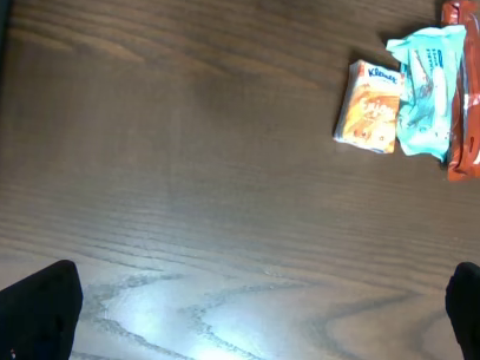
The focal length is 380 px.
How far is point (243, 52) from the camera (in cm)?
35.4
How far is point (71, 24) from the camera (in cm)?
33.4
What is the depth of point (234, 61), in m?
0.35
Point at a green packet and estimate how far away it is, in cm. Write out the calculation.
Pixel: (427, 52)
Edges: (409, 155), (427, 29)
Size in pixels = √((427 - 409)² + (155 - 29)²) = 127 px
Actual size ≈ 11.4 cm
Depth = focal length · actual size / size in pixels = 380 · 11.4 / 127 = 34.1 cm
